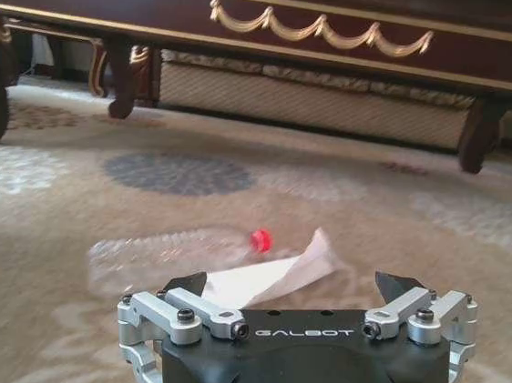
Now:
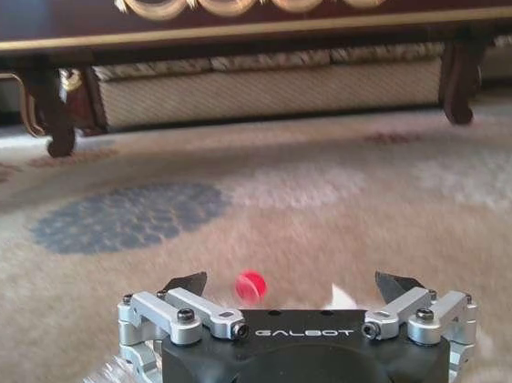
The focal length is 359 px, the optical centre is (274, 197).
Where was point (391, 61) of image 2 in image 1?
[421, 103]
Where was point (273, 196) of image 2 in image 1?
[290, 186]
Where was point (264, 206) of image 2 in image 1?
[281, 191]
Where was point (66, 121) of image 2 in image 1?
[130, 90]
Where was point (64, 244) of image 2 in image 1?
[126, 180]
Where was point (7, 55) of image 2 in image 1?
[122, 33]
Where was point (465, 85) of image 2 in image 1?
[479, 138]
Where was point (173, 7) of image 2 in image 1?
[250, 24]
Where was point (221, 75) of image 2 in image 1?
[269, 80]
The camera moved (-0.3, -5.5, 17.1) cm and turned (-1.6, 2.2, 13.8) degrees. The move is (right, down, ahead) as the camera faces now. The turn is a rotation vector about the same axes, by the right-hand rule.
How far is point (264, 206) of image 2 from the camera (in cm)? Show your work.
Match in image 1: (281, 191)
Lens distortion: small
Without the rotation = (281, 191) rotated by (1.6, -2.2, -13.8) degrees = (265, 181)
Parallax in y = 181 - 206 = -25 px
Pixels from centre = 181 - 197 = -16 px
Depth = (focal length · move down - pixels from centre · move ahead) / parallax = (359 · (-5.5) - (-16) · 17.1) / (-25) = (-1974.5 - (-273.6)) / (-25) = -1700.9 / (-25) = 68.0 cm
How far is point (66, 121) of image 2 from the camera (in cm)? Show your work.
Match in image 1: (130, 90)
Lens distortion: small
Without the rotation = (130, 90) rotated by (1.6, -2.2, -13.8) degrees = (89, 117)
Parallax in x = 89 - 66 = 23 px
Pixels from centre = 89 - 274 = -185 px
Depth = (focal length · move right - pixels from centre · move ahead) / parallax = (359 · (-0.3) - (-185) · 17.1) / 23 = (-107.7 - (-3163.5)) / 23 = 3055.8 / 23 = 132.9 cm
